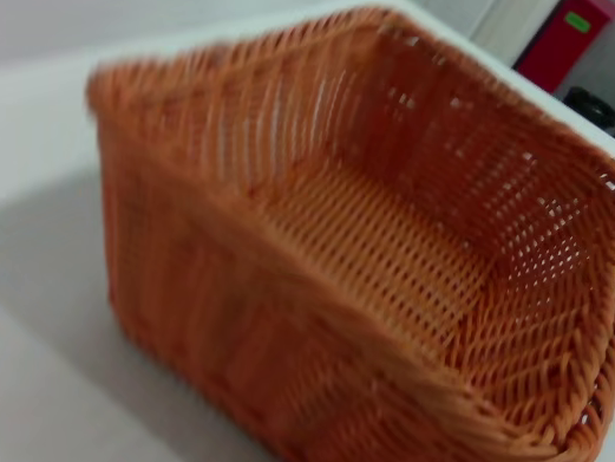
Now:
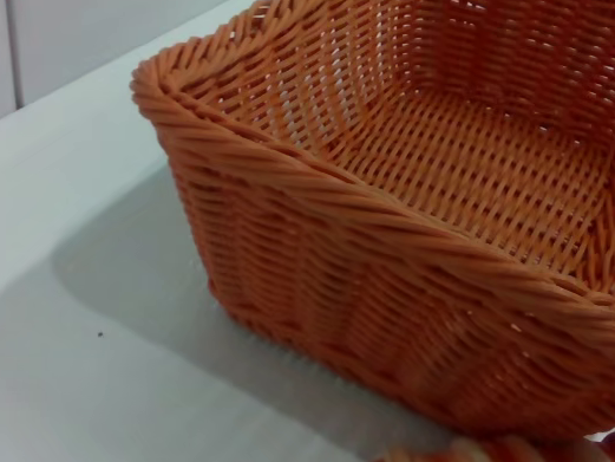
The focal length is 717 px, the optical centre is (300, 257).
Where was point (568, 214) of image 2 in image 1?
[444, 304]
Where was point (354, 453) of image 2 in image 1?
out of view
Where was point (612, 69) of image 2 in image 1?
[508, 187]
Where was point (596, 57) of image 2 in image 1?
[498, 174]
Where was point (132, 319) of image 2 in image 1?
[24, 310]
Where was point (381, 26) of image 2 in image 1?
[323, 94]
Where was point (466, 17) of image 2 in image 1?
[397, 109]
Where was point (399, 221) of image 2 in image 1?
[297, 274]
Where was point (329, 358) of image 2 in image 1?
[206, 386]
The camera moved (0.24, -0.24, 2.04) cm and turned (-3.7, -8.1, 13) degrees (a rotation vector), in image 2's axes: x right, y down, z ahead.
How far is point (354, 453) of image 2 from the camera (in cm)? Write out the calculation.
Match in image 1: out of view, so can't triangulate
Depth by eye ≈ 24.0 cm
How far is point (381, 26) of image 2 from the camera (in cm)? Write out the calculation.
Match in image 1: (323, 94)
Lens distortion: small
Corrected for the turn = (323, 94) rotated by (3.7, 8.1, -13) degrees = (382, 30)
Parallax in y = 30 - 26 = 4 px, too small to triangulate
Depth by eye ≈ 37.4 cm
